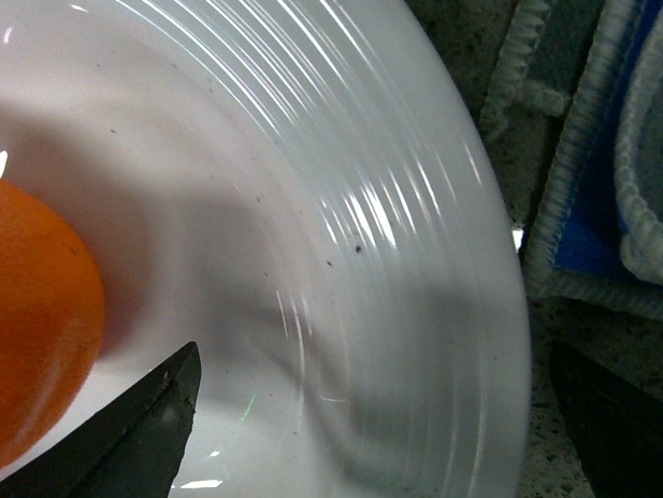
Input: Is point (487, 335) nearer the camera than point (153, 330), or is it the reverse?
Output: point (487, 335)
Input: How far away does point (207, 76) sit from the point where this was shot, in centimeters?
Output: about 7.9 cm
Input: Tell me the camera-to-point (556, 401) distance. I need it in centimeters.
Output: about 9.9 cm
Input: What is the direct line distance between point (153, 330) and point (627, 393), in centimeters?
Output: about 11.0 cm
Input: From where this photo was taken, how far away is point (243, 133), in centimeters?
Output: about 8.5 cm
